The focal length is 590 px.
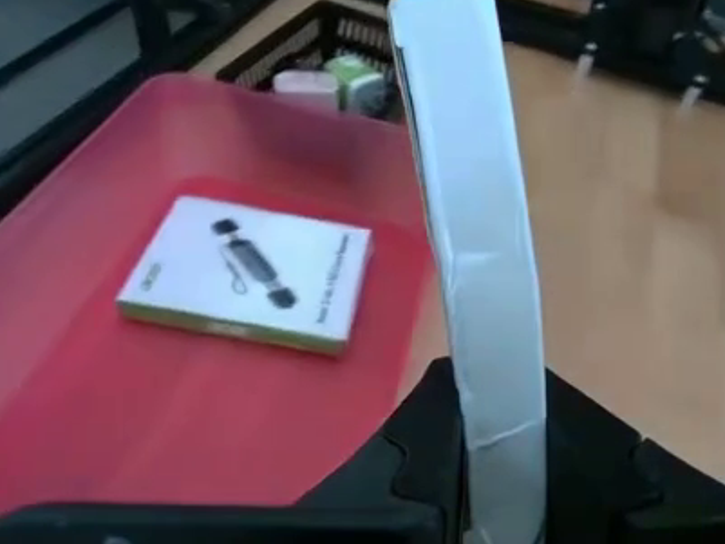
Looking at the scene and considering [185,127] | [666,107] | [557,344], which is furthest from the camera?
[666,107]

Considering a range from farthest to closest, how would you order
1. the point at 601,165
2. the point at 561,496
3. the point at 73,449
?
1. the point at 601,165
2. the point at 73,449
3. the point at 561,496

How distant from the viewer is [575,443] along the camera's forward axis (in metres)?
0.07

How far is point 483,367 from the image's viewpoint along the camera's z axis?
0.268 ft

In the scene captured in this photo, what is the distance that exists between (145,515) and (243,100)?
350mm

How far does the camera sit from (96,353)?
0.998ft

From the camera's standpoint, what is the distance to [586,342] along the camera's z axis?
0.34 m

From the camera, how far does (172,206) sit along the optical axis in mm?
377

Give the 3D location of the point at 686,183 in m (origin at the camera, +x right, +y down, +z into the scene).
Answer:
(0.265, -0.073, 0.456)

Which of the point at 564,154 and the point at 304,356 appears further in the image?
the point at 564,154

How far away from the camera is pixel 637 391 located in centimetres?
31.4

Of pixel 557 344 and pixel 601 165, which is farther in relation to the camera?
pixel 601 165

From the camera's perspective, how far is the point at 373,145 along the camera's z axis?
357 mm

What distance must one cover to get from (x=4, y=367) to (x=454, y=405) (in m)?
0.26

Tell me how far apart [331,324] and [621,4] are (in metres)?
0.45

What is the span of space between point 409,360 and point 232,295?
0.329 feet

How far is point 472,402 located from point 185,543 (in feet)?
0.17

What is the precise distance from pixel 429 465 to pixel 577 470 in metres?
0.02

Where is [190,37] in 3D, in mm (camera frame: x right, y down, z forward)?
(-136, -189, 489)

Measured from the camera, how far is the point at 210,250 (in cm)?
33.6

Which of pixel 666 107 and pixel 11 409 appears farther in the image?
pixel 666 107

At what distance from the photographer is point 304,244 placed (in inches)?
13.57

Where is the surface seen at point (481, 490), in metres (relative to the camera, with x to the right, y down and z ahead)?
(0.017, 0.031, 0.082)
